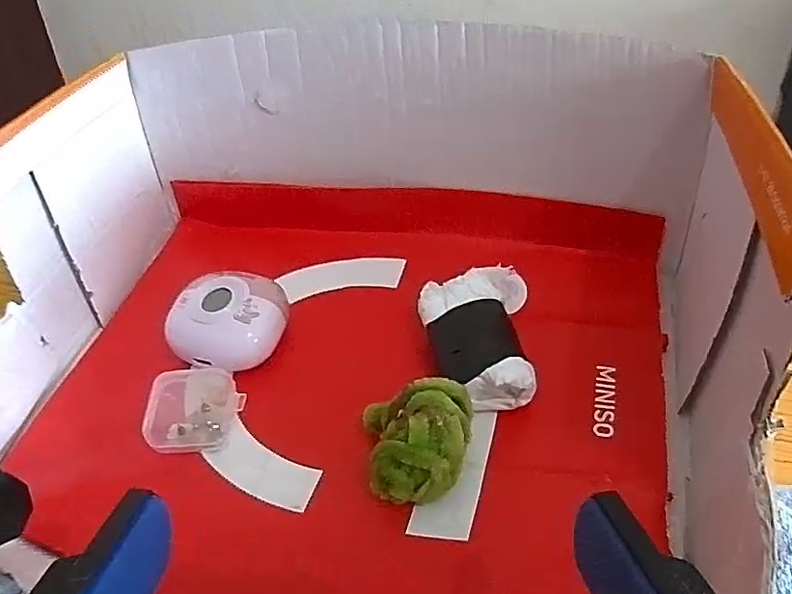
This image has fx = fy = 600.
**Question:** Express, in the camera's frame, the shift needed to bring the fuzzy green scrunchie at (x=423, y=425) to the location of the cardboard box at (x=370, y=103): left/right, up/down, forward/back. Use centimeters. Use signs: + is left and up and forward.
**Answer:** (1.6, 13.3, 7.3)

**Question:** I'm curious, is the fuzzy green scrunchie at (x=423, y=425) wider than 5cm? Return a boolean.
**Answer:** False

